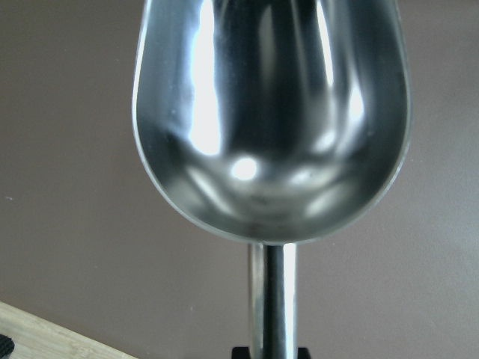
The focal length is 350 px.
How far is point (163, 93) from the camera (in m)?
0.123
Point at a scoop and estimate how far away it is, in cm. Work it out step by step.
Position in the image: (272, 104)
Endpoints: (151, 179), (393, 179)
Size in pixels = 393 − 151 = 242 px
Physical size ≈ 8.9 cm
Depth = focal length × physical size / size in pixels = 350 × 8.9 / 242 = 12.9 cm
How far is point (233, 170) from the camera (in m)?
0.134
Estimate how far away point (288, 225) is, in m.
0.119
